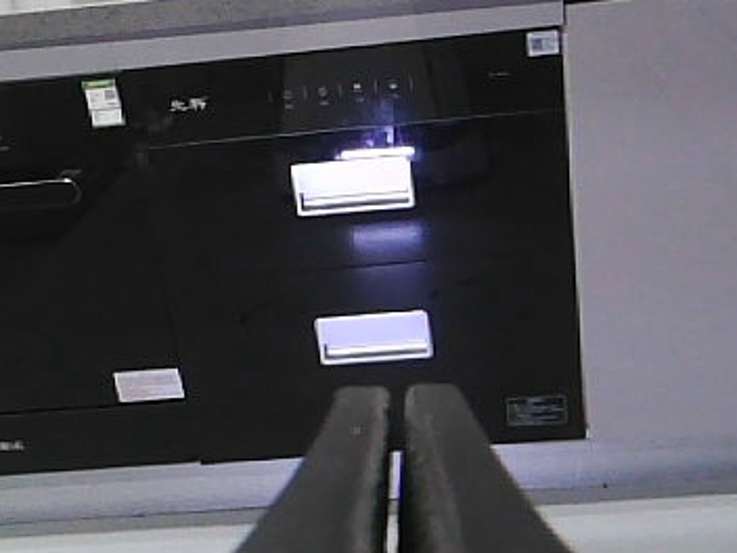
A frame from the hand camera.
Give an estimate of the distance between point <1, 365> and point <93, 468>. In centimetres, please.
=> Looks like 21.5cm.
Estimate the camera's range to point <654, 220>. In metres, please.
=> Its depth is about 1.384m.
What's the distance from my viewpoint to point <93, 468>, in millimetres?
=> I'd estimate 1643mm.
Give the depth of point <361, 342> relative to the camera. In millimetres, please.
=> About 1509mm from the camera.
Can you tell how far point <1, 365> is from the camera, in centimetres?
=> I'd say 157.0cm.
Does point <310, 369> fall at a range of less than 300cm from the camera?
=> yep
